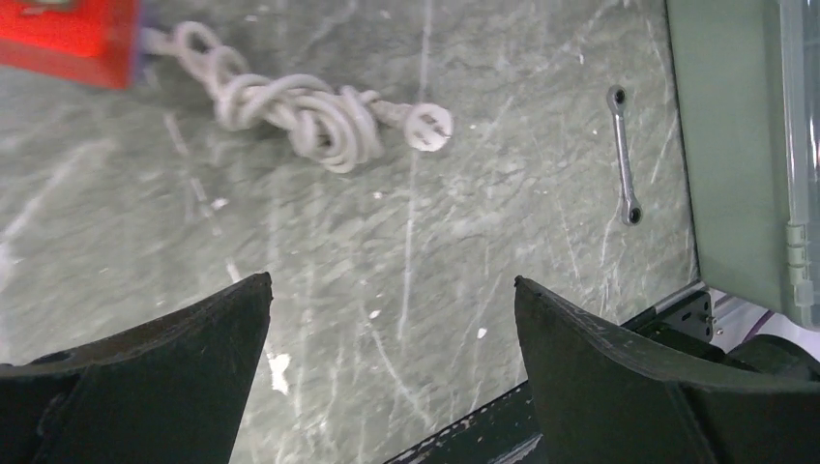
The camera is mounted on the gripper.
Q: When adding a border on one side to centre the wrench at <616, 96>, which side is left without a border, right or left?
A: left
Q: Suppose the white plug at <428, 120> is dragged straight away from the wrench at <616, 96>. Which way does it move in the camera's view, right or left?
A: left
